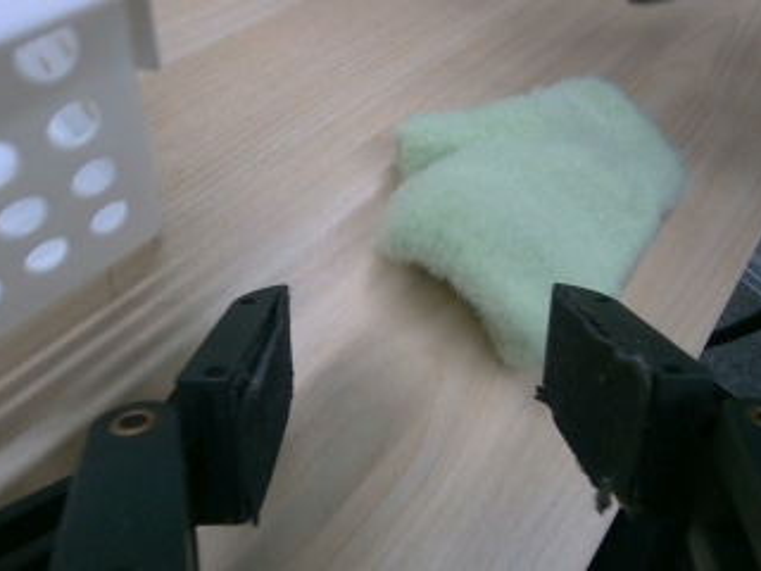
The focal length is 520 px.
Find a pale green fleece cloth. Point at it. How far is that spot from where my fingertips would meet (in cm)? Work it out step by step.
Where the fingertips would meet: at (424, 319), depth ≈ 11.4 cm
Pale green fleece cloth: at (543, 172), depth ≈ 14.7 cm
Ahead = object depth - fingertip depth = 14.7 - 11.4 = 3.3 cm
Right of the fingertips ≈ 3.7 cm
Down from the fingertips ≈ -4.0 cm
Total distance = √(ahead² + right² + down²) = √(3.3² + 3.7² + (-4.0)²) = 6.4 cm
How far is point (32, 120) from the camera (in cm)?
8.1
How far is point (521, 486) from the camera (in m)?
0.132
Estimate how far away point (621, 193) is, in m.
0.152
